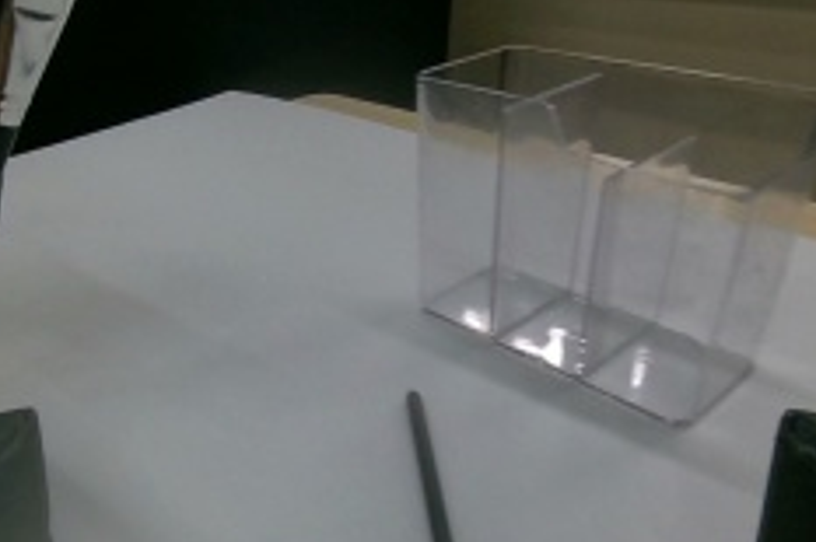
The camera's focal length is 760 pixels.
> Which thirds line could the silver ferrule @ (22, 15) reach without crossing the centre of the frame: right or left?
left
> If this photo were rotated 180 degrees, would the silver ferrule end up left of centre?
no
